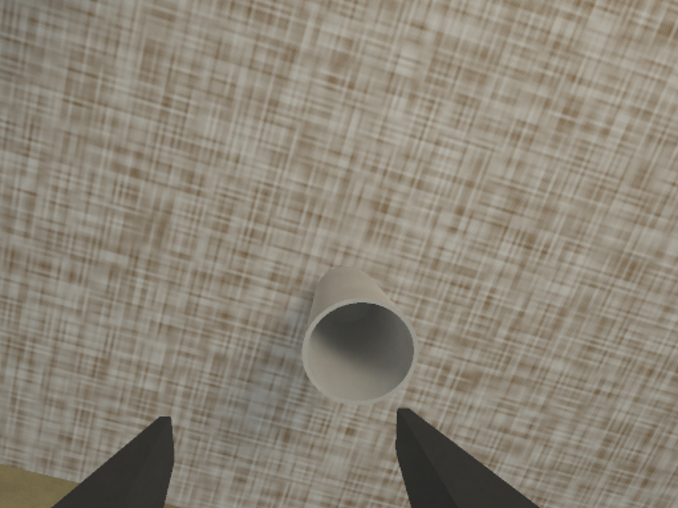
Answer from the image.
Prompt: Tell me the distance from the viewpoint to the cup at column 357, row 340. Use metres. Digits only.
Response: 0.386

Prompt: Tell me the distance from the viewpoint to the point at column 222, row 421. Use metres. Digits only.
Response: 0.434

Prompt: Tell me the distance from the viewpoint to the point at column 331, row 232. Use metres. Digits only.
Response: 0.399

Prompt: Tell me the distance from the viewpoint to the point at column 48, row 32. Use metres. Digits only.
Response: 0.346

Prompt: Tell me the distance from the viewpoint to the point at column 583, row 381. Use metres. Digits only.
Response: 0.448

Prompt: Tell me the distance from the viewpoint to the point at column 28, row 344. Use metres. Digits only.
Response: 0.403

